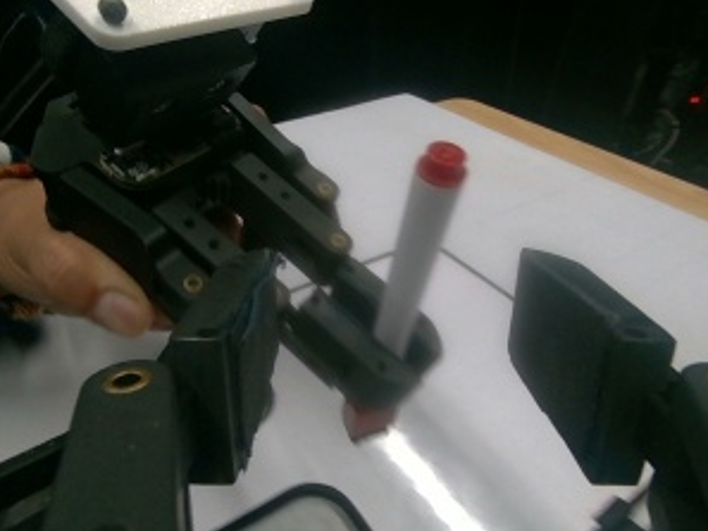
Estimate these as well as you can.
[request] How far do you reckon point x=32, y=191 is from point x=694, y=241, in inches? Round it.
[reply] 16 in
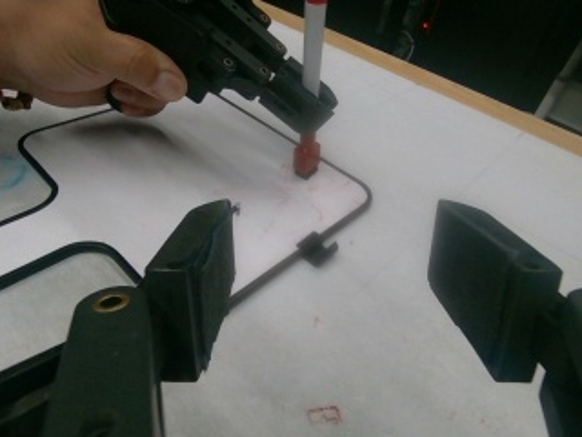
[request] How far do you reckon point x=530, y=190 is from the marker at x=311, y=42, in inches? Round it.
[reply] 9 in
